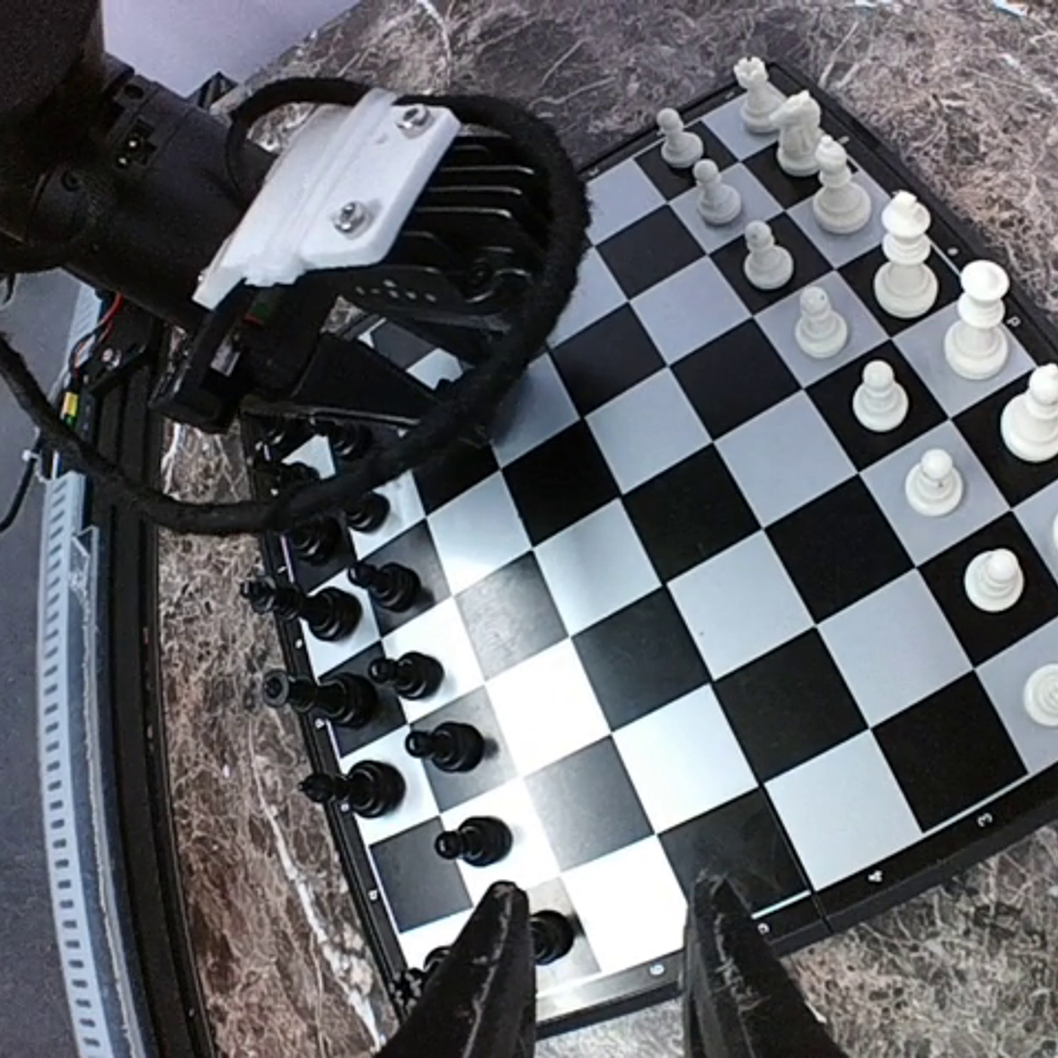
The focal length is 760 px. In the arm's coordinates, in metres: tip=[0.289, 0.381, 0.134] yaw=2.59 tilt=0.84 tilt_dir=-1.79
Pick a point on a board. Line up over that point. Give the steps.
Board: at (721, 660)
Going straight down, the gripper lands at: (745, 847)
Gap right in the image ≈ -0.005 m
Gap up in the image ≈ 0.051 m
Image right, in the arm's axes = (cos(yaw), sin(yaw)) = (cos(2.59), sin(2.59)) = (-0.852, 0.524)
Image up, in the arm's axes = (-sin(yaw), cos(yaw)) = (-0.524, -0.852)
Move = gap right · image right + gap up · image up = -0.005 · (-0.852, 0.524) + 0.051 · (-0.524, -0.852) = (-0.022, -0.046) m
New position = tip + move = (0.289, 0.381) + (-0.022, -0.046) = (0.267, 0.335) m
Length of the move = √((-0.022)² + (-0.046)²) = 0.051 m
Already lined up (within 0.02 m)? 0.051 ≥ 0.02, so no
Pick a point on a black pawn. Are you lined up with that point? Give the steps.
Black pawn: at (481, 843)
Going straight down, the gripper lands at: (745, 847)
Gap right in the image ≈ -0.076 m
Gap up in the image ≈ 0.000 m
Image right, in the arm's axes = (cos(yaw), sin(yaw)) = (cos(2.59), sin(2.59)) = (-0.852, 0.524)
Image up, in the arm's axes = (-sin(yaw), cos(yaw)) = (-0.524, -0.852)
Move = gap right · image right + gap up · image up = -0.076 · (-0.852, 0.524) + 0.000 · (-0.524, -0.852) = (0.065, -0.040) m
New position = tip + move = (0.289, 0.381) + (0.065, -0.040) = (0.354, 0.341) m
Length of the move = √(0.065² + (-0.040)²) = 0.076 m
Lined up (within 0.02 m)? 0.076 ≥ 0.02, so no
